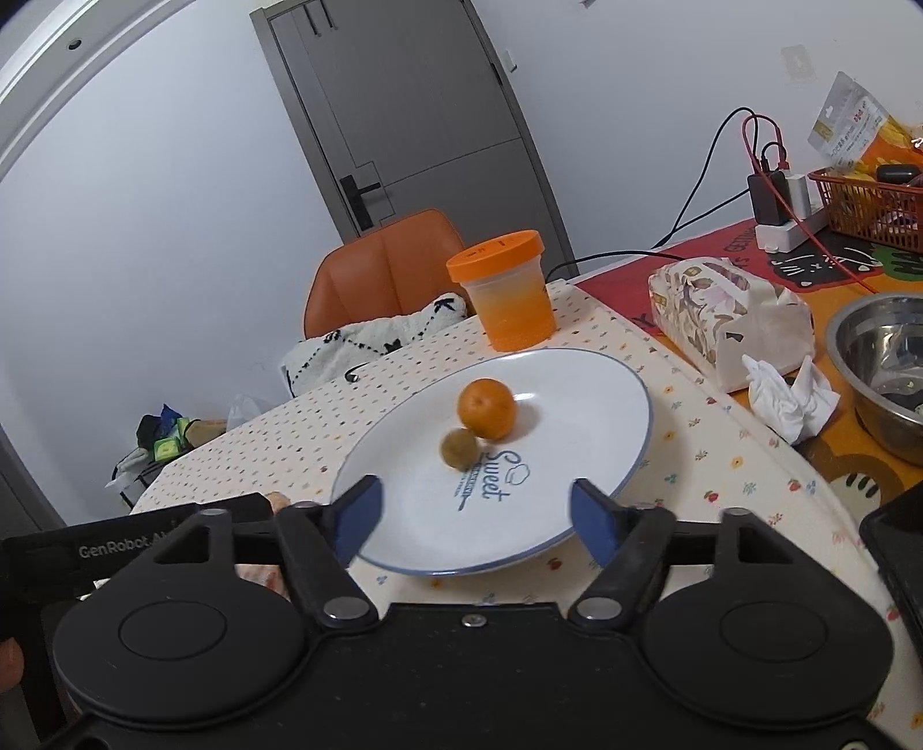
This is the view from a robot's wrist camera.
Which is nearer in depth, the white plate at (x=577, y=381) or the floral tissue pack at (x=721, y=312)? the floral tissue pack
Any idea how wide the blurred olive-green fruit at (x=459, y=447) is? 3 cm
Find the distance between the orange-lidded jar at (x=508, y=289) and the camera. 41 cm
